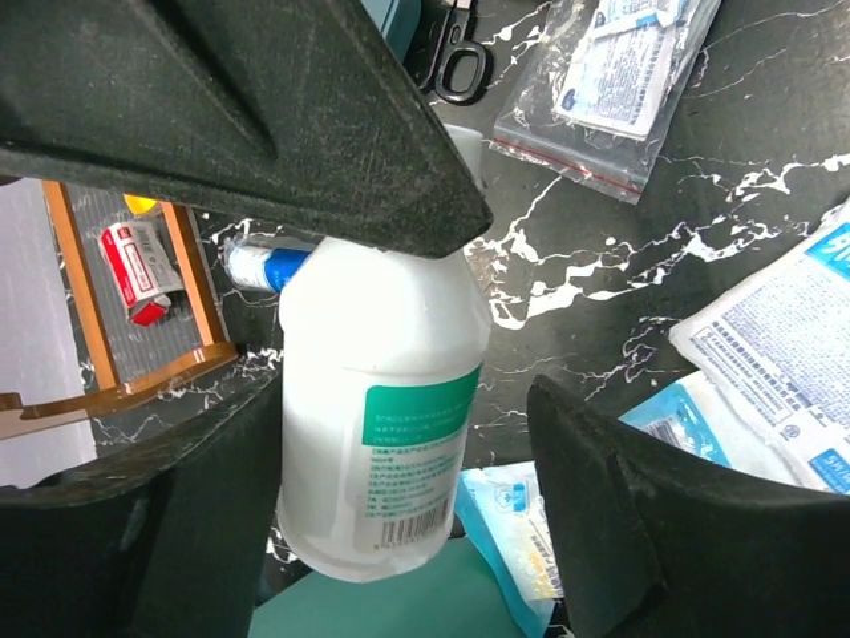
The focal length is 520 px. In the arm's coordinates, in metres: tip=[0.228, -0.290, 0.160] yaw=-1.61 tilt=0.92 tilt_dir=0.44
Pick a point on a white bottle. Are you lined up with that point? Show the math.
White bottle: at (388, 328)
Where the gripper would land if lowered straight down: (556, 338)
Offset right in the image ~ 0.026 m, after correcting for the viewing angle (in raw pixels, the point is left of the landing spot)
Offset up in the image ~ 0.023 m
Image right, in the arm's axes = (cos(yaw), sin(yaw)) = (cos(-1.61), sin(-1.61)) = (-0.039, -0.999)
Image up, in the arm's axes = (-sin(yaw), cos(yaw)) = (0.999, -0.039)
Move = offset right * image right + offset up * image up = 0.026 * (-0.039, -0.999) + 0.023 * (0.999, -0.039) = (0.022, -0.027) m
Goal = tip + move = (0.228, -0.290) + (0.022, -0.027) = (0.250, -0.317) m
Distance to move = sqrt(0.022**2 + (-0.027)**2) = 0.035 m
Lined up (within 0.02 m)? 0.035 >= 0.02, so no
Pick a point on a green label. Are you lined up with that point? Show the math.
Green label: at (417, 415)
Where the gripper would land if lowered straight down: (556, 338)
Offset right in the image ~ 0.028 m, after correcting for the viewing angle (in raw pixels, the point is left of the landing spot)
Offset up in the image ~ 0.006 m, after correcting for the viewing angle (in raw pixels, the point is below the landing spot)
Image right, in the arm's axes = (cos(yaw), sin(yaw)) = (cos(-1.61), sin(-1.61)) = (-0.039, -0.999)
Image up, in the arm's axes = (-sin(yaw), cos(yaw)) = (0.999, -0.039)
Move = offset right * image right + offset up * image up = 0.028 * (-0.039, -0.999) + 0.006 * (0.999, -0.039) = (0.005, -0.028) m
Goal = tip + move = (0.228, -0.290) + (0.005, -0.028) = (0.233, -0.318) m
Distance to move = sqrt(0.005**2 + (-0.028)**2) = 0.028 m
Lined up (within 0.02 m)? 0.028 >= 0.02, so no
